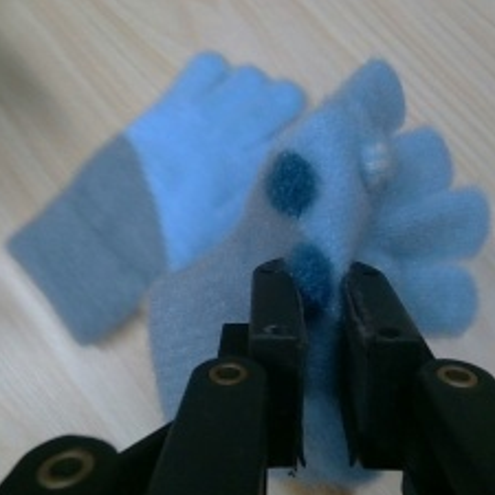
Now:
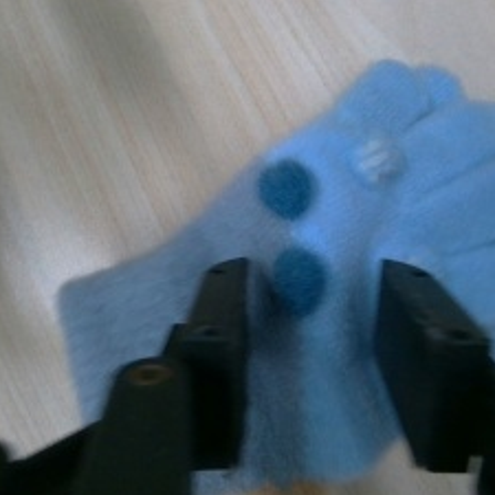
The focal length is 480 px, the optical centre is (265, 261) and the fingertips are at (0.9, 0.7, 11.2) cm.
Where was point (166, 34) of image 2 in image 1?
[37, 64]
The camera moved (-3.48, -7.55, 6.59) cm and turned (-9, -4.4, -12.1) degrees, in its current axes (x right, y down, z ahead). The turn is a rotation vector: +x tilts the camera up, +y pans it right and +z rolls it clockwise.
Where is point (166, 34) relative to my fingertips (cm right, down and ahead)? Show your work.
Same point in image 1: (37, 64)
Lens distortion: small
Corrected for the turn = (37, 64) rotated by (9, 4.4, 12.1) degrees = (119, -66)
Parallax in y = -66 − 34 = -100 px
Pixels from centre = -66 − 261 = -327 px
Depth = (focal length × move down − pixels from centre × move ahead) ÷ parallax = (480 × (-7.55) − (-327) × 6.59) ÷ (-100) = (-3624 − (-2154.93)) ÷ (-100) = -1469.07 ÷ (-100) = 14.7 cm
Right of the camera = (x − centre x) × depth ÷ focal length = (166 − 265) × 14.7 ÷ 480 = -3.0 cm
Down from the camera = (y − centre y) × depth ÷ focal length = (34 − 261) × 14.7 ÷ 480 = -7.0 cm
Offset = (right, down, depth) − fingertips = (-3.0, -7.0, 14.7) − (0.9, 0.7, 11.2) = (-3.9, -7.7, 3.5) cm
If I closed now, would that point be between the fingertips? no
